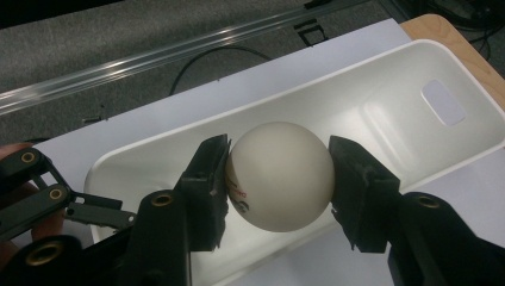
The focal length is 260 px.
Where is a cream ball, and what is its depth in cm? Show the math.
Position in the image: (280, 175)
Opposite edges: (225, 176), (334, 176)
Size in the image = 334 − 225 = 109 px
True size ≈ 3.7 cm
Distance = focal length × true size / size in the image = 260 × 3.7 / 109 = 8.8 cm
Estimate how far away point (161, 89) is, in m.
1.075
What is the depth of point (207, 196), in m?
0.074
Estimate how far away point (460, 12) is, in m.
1.201
